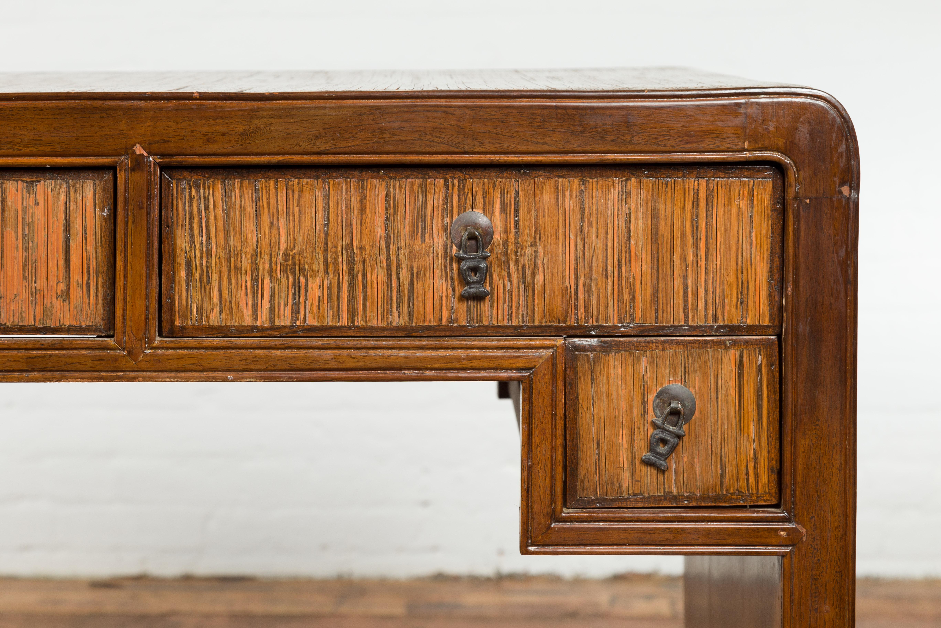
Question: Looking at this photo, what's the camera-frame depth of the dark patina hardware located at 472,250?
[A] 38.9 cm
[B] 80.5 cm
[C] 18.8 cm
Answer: B

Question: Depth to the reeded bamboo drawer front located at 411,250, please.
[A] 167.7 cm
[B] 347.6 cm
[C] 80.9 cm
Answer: C

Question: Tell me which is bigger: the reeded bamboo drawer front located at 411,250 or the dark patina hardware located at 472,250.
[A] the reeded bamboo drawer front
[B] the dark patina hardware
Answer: A

